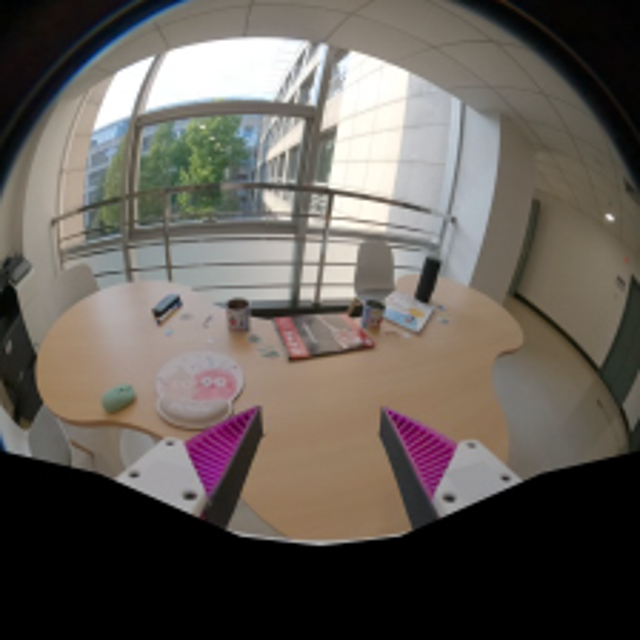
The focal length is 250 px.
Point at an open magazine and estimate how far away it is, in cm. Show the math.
Pixel: (324, 335)
Edges: (281, 337), (370, 337)
Span in the image = 370 - 281 = 89 px
Actual span ≈ 28.2 cm
Depth = focal length · actual span / span in the image = 250 · 28.2 / 89 = 79.2 cm
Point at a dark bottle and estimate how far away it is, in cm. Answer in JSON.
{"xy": [430, 278], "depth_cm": 107.6}
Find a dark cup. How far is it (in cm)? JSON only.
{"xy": [238, 318], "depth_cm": 70.4}
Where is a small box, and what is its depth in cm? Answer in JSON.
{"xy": [407, 315], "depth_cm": 96.0}
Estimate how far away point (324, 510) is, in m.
0.333
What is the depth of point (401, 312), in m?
0.976
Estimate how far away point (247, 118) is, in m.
1.405
